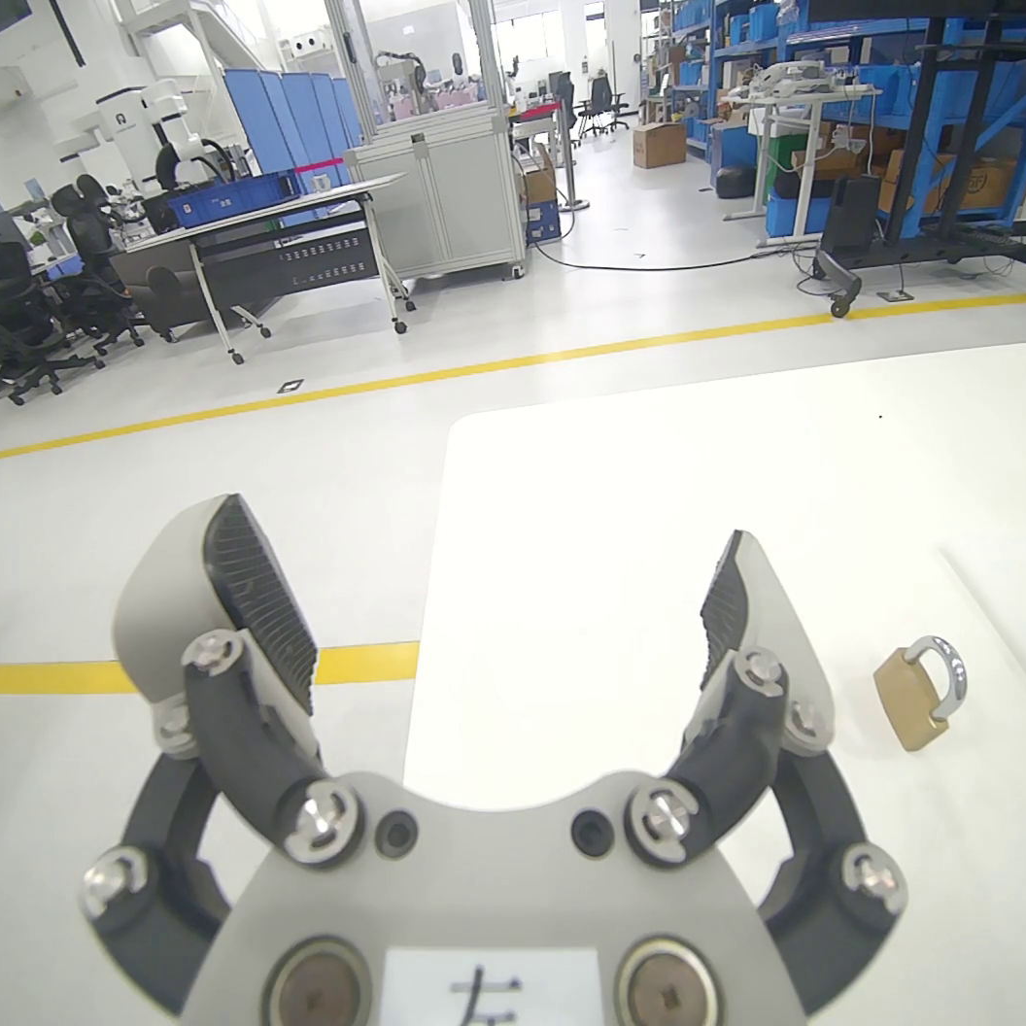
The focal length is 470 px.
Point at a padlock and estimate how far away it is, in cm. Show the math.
Pixel: (917, 702)
Edge pixels: (903, 647), (945, 730)
Apparent size = √((945 − 903)² + (730 − 647)²) = 93 px
Real size ≈ 4.4 cm
Distance = focal length × real size ÷ apparent size = 470 × 4.4 ÷ 93 = 22.2 cm
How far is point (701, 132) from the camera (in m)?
4.190
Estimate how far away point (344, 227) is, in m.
2.579
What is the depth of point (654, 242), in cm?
300.6
